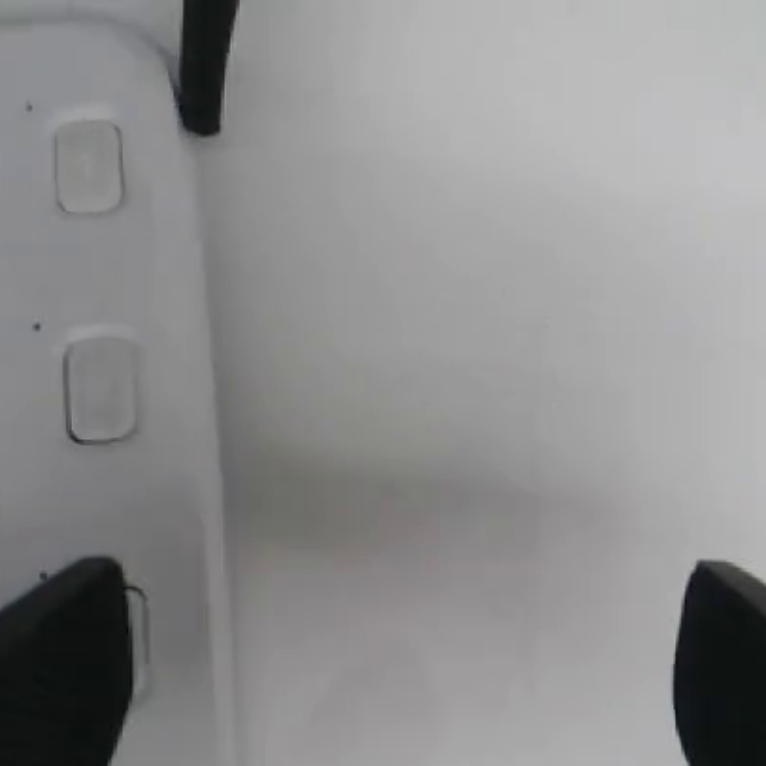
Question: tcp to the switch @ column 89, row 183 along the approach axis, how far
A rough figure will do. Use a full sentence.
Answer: Only counting the approach direction, the switch @ column 89, row 183 is forward of the fingertip plane by 7 centimeters.

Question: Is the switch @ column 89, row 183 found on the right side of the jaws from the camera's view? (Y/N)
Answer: N

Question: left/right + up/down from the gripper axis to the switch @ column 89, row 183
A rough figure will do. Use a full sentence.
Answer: The alignment correction needed for the switch @ column 89, row 183 in the gripper's own frame is 6 centimeters left and 5 centimeters up.

